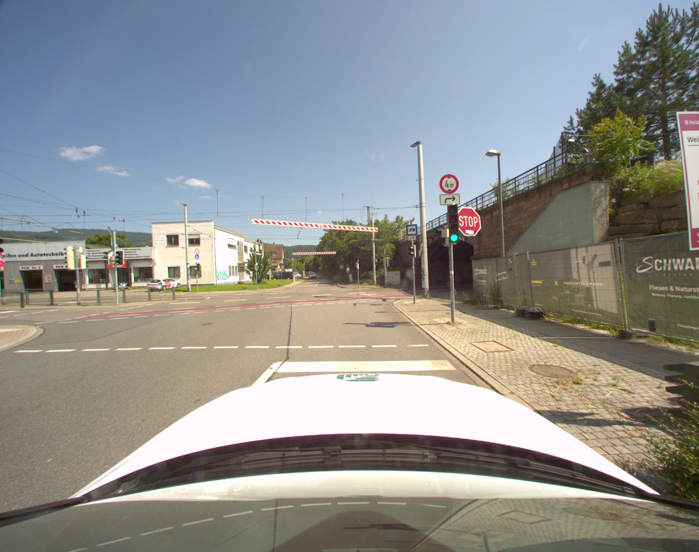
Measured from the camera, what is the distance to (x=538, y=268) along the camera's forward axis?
25.4ft

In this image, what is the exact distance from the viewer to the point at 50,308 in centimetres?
1443

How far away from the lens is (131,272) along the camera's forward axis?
34985 mm

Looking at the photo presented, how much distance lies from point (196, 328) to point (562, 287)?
10.4m

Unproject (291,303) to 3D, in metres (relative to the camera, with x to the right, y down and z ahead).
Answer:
(-3.53, 1.61, 14.79)

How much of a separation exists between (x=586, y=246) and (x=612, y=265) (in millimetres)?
758

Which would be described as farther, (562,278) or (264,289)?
(264,289)

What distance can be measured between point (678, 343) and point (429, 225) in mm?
24109

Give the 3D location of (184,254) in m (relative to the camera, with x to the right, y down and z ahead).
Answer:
(-22.80, -2.67, 34.97)

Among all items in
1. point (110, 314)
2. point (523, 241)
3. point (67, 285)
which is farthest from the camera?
point (67, 285)

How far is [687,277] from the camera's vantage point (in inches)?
166

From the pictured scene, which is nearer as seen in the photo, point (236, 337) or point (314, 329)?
point (236, 337)

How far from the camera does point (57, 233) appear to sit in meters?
16.6

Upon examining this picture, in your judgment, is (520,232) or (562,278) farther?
(520,232)

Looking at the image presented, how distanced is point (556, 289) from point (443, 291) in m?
15.4

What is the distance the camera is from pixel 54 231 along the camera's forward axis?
16409 millimetres

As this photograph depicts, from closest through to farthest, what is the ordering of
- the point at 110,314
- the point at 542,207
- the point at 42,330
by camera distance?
the point at 42,330, the point at 110,314, the point at 542,207

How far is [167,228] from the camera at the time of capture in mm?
34974

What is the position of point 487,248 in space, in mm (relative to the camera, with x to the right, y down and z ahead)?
(9055, -1718, 17797)

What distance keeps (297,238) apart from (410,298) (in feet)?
43.0

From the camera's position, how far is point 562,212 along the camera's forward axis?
11.7 meters

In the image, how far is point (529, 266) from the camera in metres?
8.12

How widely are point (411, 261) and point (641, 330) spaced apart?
1165 inches
